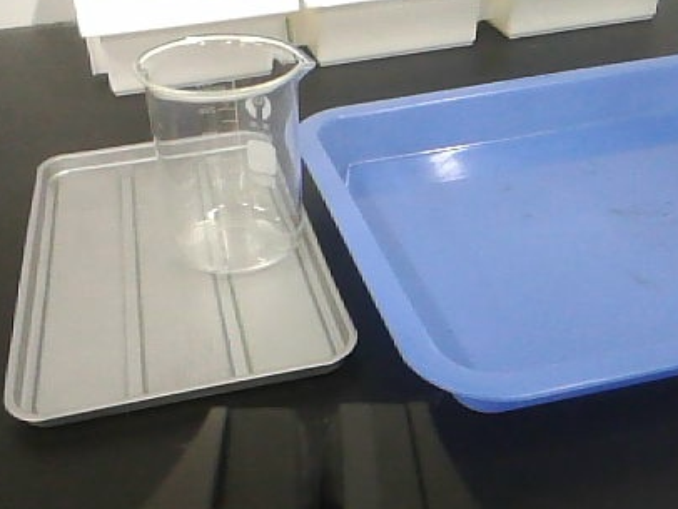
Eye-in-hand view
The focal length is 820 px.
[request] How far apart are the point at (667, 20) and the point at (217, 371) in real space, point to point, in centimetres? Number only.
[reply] 52.8
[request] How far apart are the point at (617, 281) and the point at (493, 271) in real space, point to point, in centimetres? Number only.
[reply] 5.7
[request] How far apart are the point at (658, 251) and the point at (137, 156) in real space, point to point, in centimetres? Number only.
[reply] 30.9
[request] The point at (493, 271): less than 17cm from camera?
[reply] no
